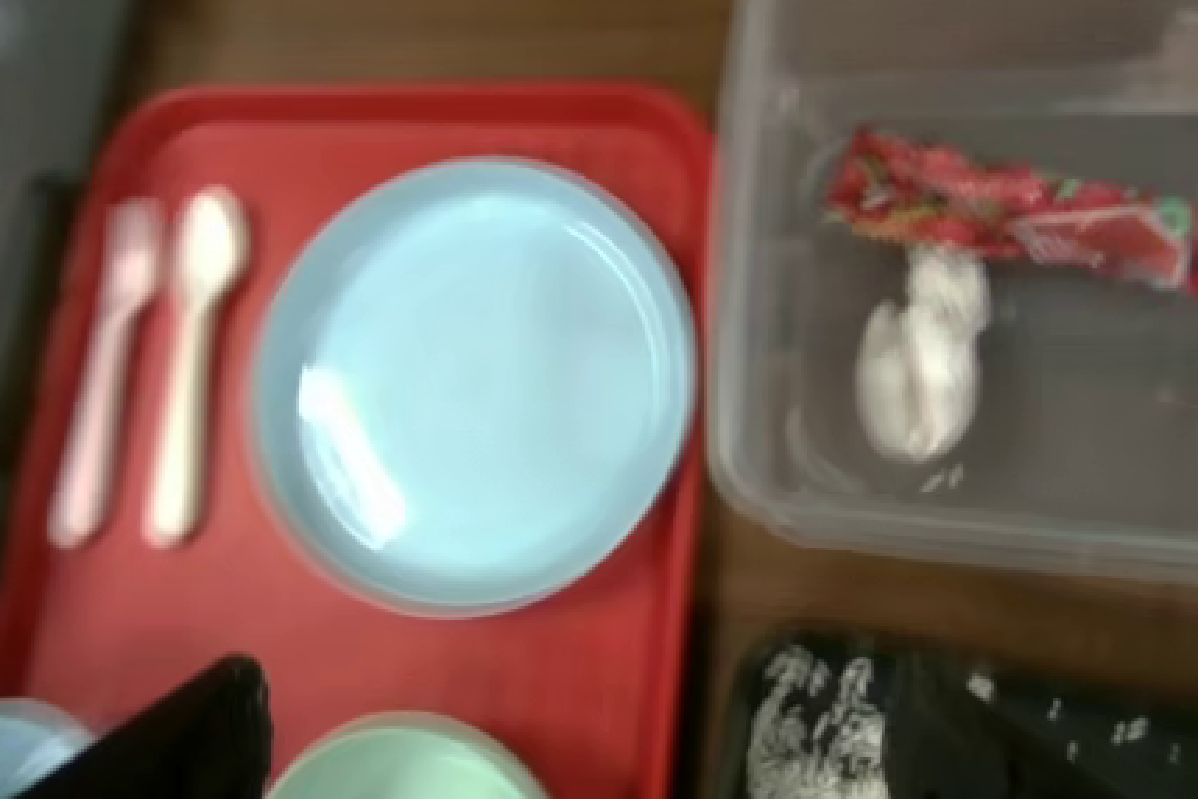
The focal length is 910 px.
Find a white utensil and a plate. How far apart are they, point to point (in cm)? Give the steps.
White utensil: at (213, 230), depth ~ 41.5 cm
Plate: at (476, 384), depth ~ 37.7 cm
Difference in the image plane ~ 14.3 cm
Depth difference = 41.5 - 37.7 = 3.8 cm
Total distance = sqrt(difference in the image plane**2 + depth difference**2) = sqrt(14.3**2 + 3.8**2) = 14.8 cm
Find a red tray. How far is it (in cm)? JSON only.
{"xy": [115, 616], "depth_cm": 39.2}
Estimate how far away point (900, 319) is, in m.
0.325
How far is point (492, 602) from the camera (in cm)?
34.1
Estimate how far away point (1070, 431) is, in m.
0.323
